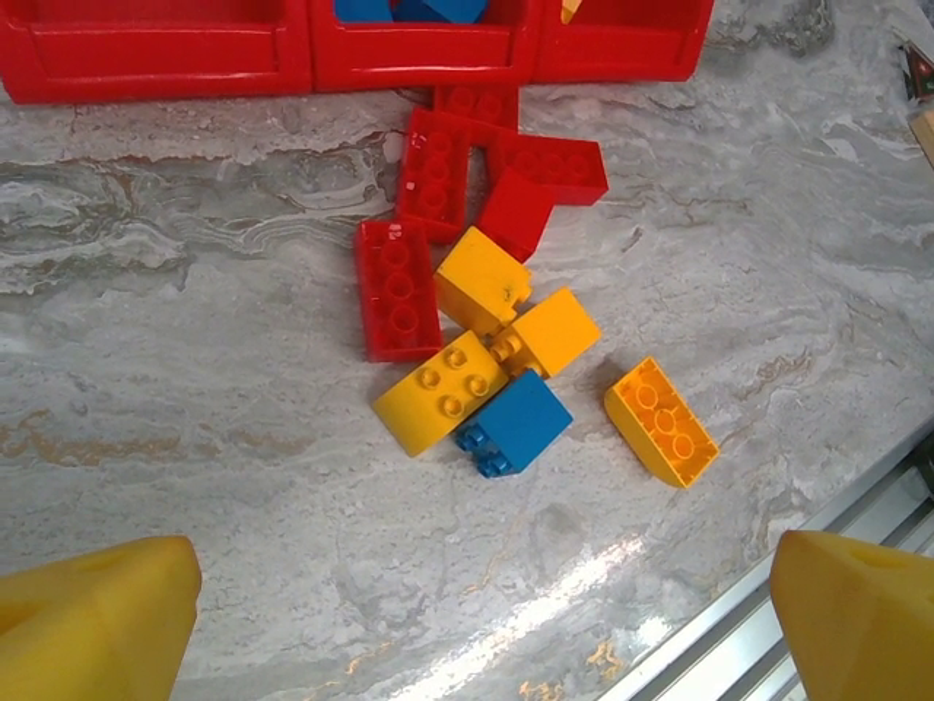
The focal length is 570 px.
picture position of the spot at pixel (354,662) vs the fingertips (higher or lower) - lower
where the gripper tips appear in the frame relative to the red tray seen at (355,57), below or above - below
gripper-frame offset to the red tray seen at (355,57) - left: 6.0 centimeters, up: 8.1 centimeters, forward: 23.5 centimeters
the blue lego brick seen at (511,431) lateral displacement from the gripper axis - right: 1.4 centimeters
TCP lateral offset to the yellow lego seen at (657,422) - right: 9.4 centimeters
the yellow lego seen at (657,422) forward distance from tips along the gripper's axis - 19.1 centimeters
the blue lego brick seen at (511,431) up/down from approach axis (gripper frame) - down: 7.0 centimeters
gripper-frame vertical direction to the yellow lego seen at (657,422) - down
